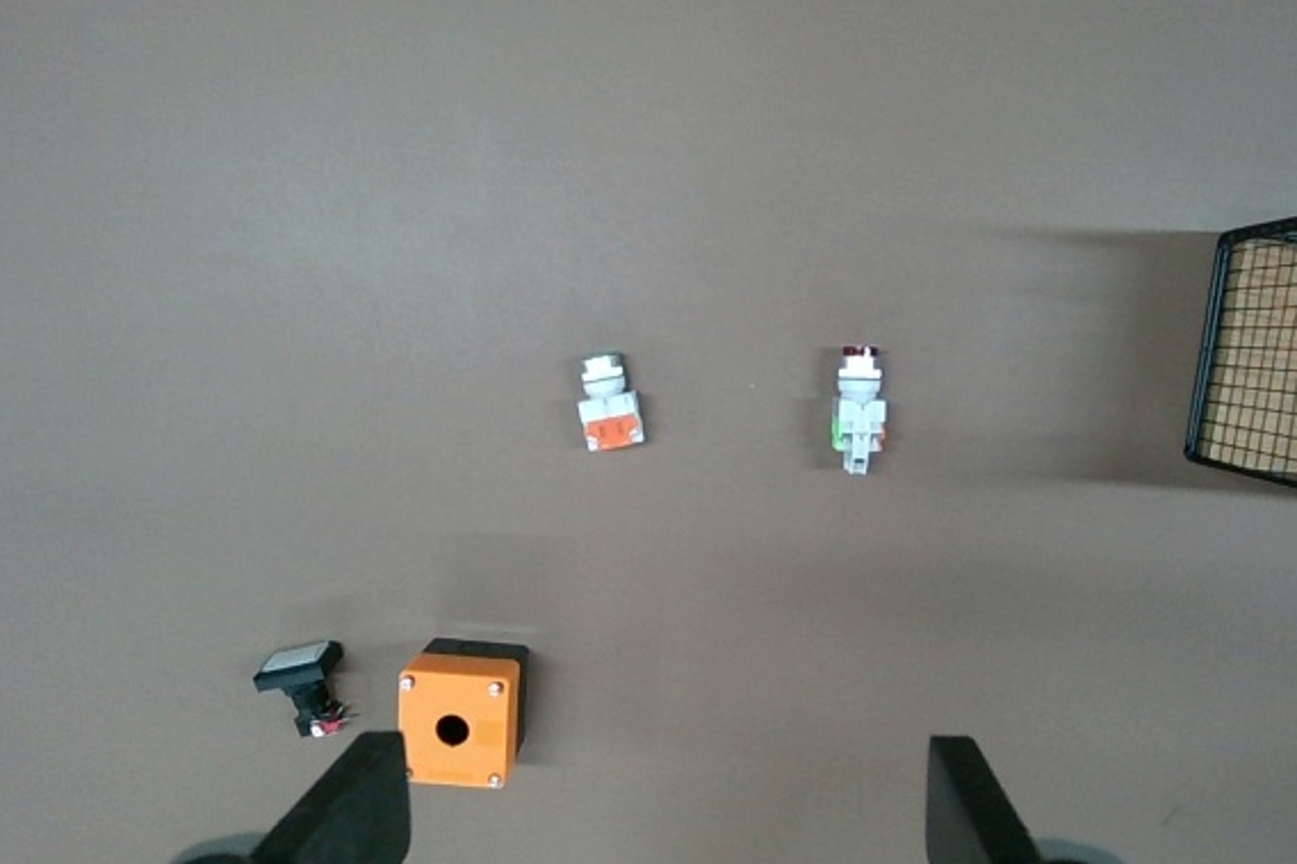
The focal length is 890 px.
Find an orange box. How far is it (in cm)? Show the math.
Location: (466, 691)
Edges: (456, 785), (465, 642)
Span in the image = √((465 − 456)² + (785 − 642)²) = 143 px
True span ≈ 9.6 cm
Distance from the camera = focal length × true span / span in the image = 890 × 9.6 / 143 = 59.7 cm
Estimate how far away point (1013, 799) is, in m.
0.652
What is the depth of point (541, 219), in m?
0.595
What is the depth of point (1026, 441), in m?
0.617
